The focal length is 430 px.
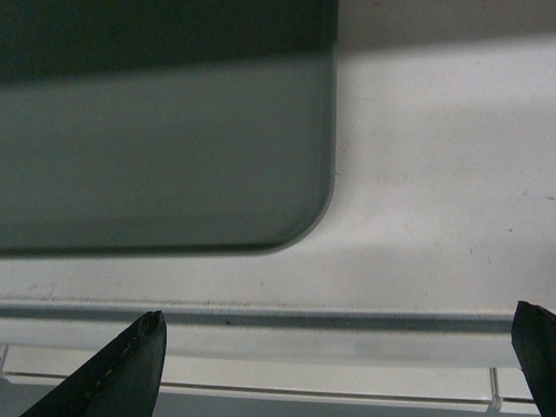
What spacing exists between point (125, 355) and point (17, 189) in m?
0.19

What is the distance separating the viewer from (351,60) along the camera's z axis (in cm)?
21.4

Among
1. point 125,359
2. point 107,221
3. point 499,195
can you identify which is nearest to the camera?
point 125,359

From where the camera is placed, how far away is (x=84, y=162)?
0.745 ft

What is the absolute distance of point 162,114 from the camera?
227mm

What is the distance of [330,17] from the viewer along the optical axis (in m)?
0.23

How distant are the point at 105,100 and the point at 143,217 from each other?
80 millimetres

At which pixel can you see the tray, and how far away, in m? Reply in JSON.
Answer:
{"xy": [127, 110], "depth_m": 0.235}

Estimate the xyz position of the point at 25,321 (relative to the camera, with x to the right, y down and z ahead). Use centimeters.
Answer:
(-11.9, 5.4, 20.5)

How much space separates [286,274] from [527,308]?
0.10 m

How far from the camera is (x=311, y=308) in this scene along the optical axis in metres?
0.17

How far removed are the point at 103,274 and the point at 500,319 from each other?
169 mm

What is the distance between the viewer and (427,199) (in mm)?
176

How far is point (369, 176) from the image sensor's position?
18.7 centimetres

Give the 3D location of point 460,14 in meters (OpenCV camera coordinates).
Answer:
(0.090, -0.096, 0.211)

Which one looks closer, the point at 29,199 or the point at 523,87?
the point at 523,87

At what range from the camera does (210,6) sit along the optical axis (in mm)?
252

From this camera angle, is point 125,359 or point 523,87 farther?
point 523,87
